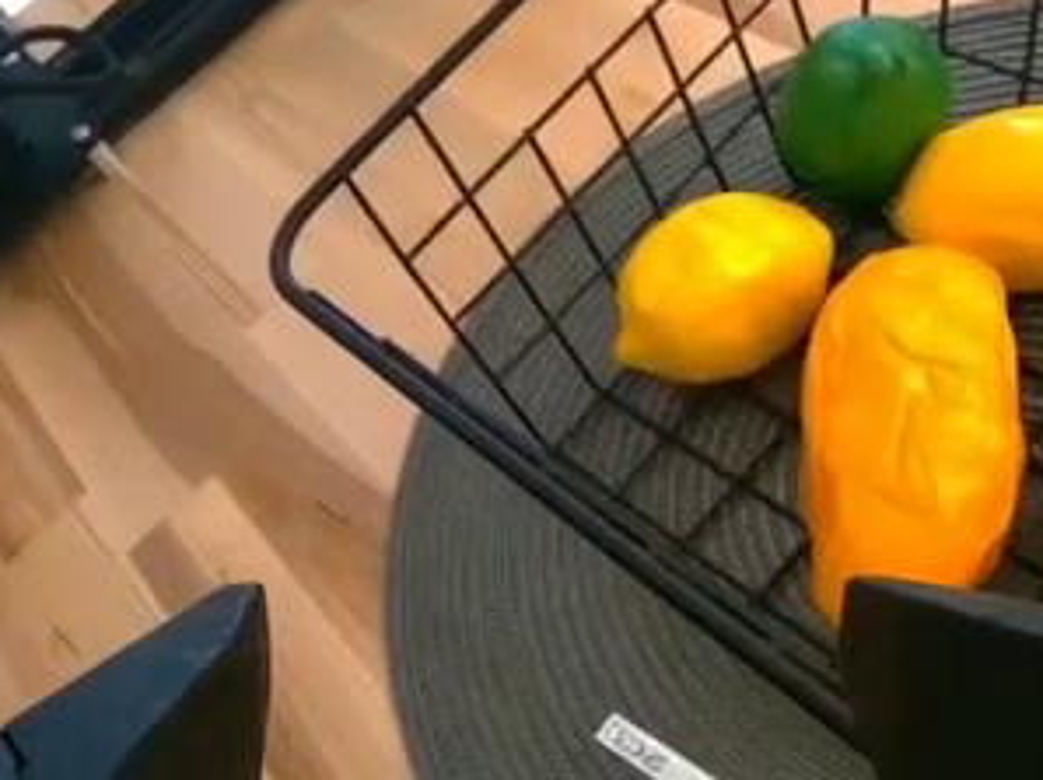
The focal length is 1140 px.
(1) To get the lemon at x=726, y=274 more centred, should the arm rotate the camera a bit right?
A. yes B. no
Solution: A.
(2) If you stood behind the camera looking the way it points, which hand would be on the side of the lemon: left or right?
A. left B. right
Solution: B.
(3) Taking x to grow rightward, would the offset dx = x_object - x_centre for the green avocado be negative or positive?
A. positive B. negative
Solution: A.
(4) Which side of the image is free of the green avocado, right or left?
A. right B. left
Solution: B.
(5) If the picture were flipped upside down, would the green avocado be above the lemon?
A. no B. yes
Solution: A.
